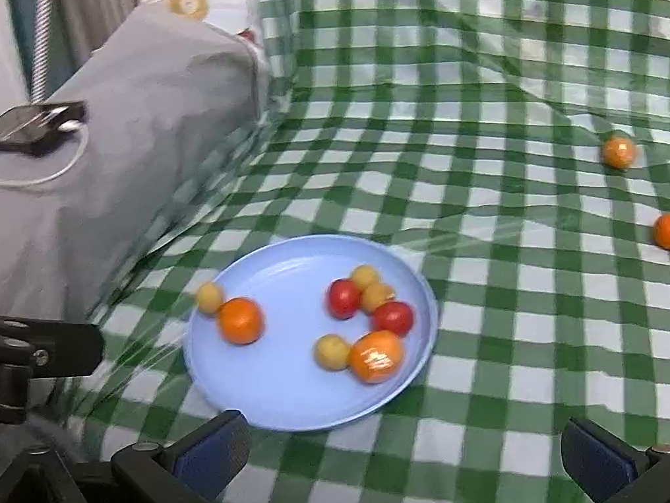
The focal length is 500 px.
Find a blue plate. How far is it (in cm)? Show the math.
Position in the image: (272, 379)
Endpoints: (189, 373), (432, 292)
Span in pixels = √((432 - 189)² + (373 - 292)²) = 256 px
Real span ≈ 19.9 cm
Distance from the camera = focal length · real span / span in pixels = 500 · 19.9 / 256 = 38.9 cm
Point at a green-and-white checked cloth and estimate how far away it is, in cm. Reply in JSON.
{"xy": [463, 24], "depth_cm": 59.6}
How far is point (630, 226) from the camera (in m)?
0.477
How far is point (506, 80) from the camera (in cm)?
60.7
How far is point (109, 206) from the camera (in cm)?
39.9
